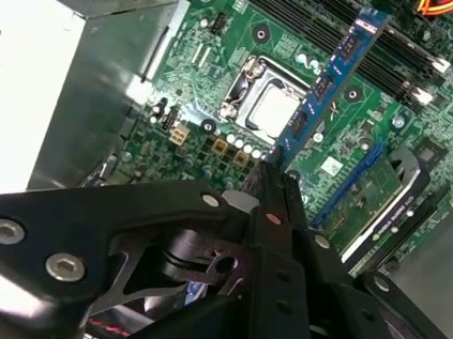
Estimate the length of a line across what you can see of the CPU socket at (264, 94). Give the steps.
True span ≈ 4.9 cm
Edges: (245, 128), (282, 66)
Span in pixels = √((282 − 245)² + (128 − 66)²) = 72 px
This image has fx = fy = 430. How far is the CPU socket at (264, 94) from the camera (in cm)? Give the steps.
Depth = focal length × true span / span in pixels = 430 × 4.9 / 72 = 29.3 cm
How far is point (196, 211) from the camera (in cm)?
10.9
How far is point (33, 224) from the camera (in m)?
0.079
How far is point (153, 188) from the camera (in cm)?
10.9
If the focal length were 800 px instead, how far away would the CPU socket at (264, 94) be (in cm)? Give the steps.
Depth = focal length × true span / span in pixels = 800 × 4.9 / 72 = 54.4 cm
